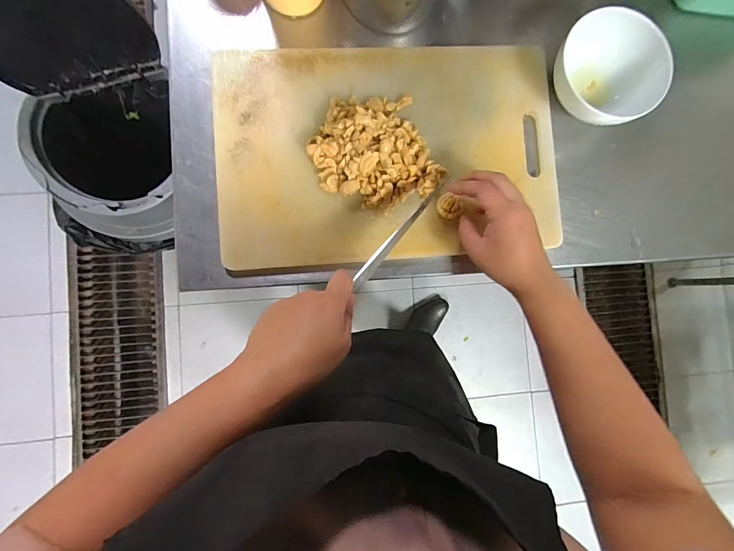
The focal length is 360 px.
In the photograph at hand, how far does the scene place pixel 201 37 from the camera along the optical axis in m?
0.427

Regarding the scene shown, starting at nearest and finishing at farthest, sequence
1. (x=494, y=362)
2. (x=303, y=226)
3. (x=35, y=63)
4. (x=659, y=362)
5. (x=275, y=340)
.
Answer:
1. (x=275, y=340)
2. (x=303, y=226)
3. (x=35, y=63)
4. (x=494, y=362)
5. (x=659, y=362)

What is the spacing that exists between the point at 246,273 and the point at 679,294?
172.0 centimetres

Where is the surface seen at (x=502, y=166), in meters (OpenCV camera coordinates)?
(0.166, -0.134, 0.441)

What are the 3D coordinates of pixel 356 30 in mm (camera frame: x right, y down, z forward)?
(-14, -309, 453)

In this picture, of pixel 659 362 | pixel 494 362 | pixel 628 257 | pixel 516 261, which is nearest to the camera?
pixel 516 261

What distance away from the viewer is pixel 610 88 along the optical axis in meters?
0.450

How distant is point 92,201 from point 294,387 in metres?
0.646

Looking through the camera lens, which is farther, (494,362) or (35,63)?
(494,362)

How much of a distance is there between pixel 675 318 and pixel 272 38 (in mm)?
1760

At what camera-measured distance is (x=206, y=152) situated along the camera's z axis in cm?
42.3

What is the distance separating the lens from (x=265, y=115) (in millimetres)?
417

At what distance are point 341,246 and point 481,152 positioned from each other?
0.679 ft

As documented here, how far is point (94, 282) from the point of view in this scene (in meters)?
1.330

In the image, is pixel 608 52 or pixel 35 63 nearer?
pixel 608 52

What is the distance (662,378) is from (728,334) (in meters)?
0.386

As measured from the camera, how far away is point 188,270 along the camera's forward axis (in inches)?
16.12

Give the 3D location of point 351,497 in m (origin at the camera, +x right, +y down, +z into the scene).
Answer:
(-0.008, 0.120, 0.195)

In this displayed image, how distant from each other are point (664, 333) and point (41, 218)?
236.8 centimetres

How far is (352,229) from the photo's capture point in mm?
419

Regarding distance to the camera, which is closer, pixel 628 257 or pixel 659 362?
pixel 628 257

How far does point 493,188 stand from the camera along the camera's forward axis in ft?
1.178

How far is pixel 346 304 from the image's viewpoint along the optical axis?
326 mm
